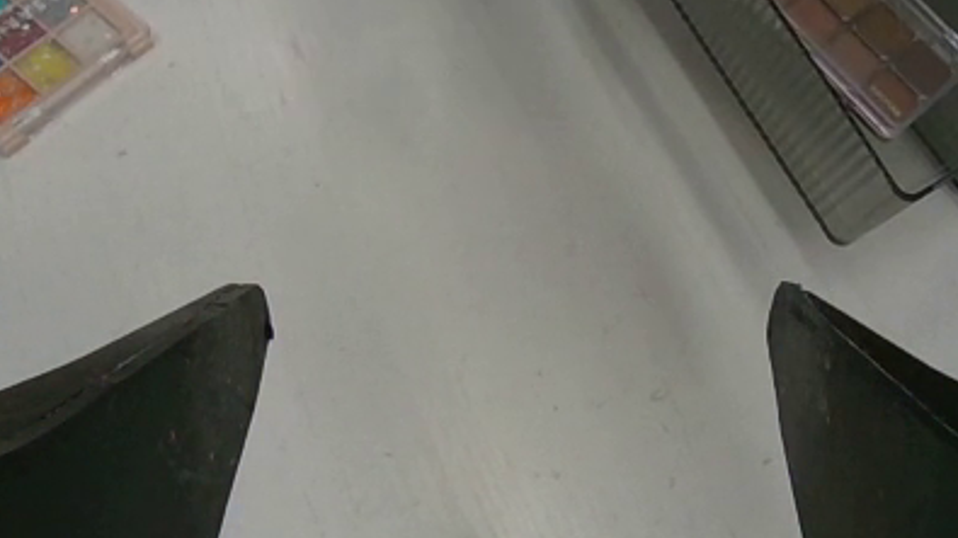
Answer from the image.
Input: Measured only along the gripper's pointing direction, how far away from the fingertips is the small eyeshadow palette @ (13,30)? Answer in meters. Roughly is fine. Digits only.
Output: 0.20
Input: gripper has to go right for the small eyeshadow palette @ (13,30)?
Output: No
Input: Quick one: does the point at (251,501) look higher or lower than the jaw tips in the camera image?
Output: Lower
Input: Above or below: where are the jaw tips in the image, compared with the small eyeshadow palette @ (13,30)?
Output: Below
